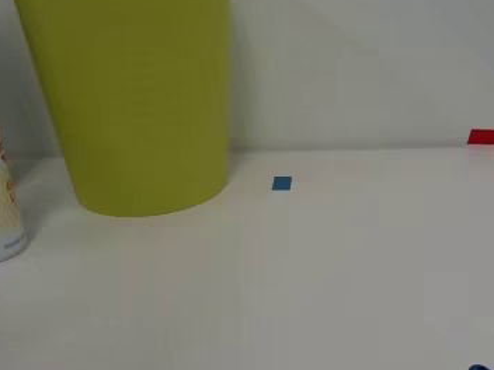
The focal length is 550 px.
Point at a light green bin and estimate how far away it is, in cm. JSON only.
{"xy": [125, 72], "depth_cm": 44.3}
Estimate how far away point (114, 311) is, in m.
0.378
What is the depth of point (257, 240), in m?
0.461
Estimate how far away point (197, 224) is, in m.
0.493
